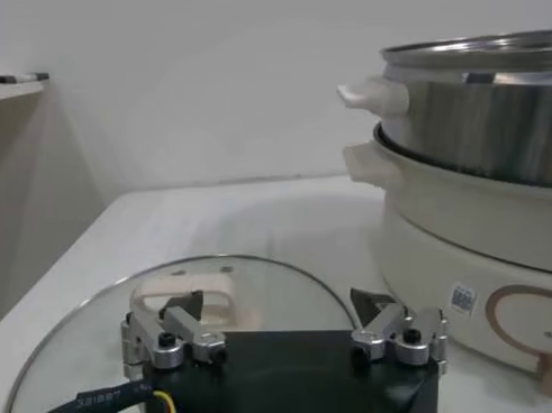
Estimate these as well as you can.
From the camera's viewpoint, is the spot at pixel <377, 63> closer in than the steamer at <503, 124>?
No.
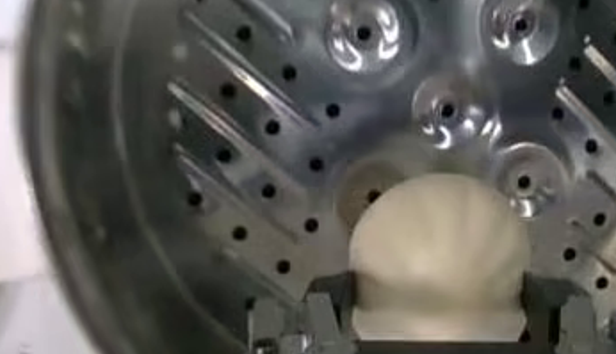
From the camera's viewpoint, is the baozi at <437, 255> closer in than the spot at pixel <387, 159>?
Yes.
